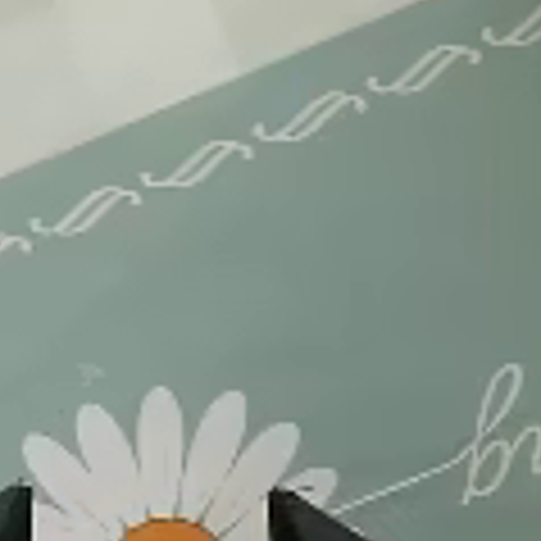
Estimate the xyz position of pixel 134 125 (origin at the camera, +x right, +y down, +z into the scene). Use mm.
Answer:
(-39, -42, 318)

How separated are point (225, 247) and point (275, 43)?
0.060 metres

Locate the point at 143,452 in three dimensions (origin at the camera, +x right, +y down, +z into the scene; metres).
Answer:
(-0.038, 0.055, 0.328)

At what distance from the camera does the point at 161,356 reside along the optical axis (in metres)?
0.325

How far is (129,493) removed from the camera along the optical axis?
1.077 feet

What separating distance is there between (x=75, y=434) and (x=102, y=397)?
1.4cm

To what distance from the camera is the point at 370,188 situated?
329 mm

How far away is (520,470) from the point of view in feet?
1.130

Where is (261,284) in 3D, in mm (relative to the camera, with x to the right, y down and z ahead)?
(-3, 4, 327)

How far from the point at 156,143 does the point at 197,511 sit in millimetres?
112

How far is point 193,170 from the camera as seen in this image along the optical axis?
1.054 feet

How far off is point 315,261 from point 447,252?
4.0 cm

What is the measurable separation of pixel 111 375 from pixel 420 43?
0.132m

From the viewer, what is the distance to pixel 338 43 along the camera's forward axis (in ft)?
1.062

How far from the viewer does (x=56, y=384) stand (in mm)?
322

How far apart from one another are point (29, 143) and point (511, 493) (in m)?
0.182

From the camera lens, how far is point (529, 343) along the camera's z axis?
13.40 inches

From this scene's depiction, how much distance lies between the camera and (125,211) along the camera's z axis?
31.9 centimetres
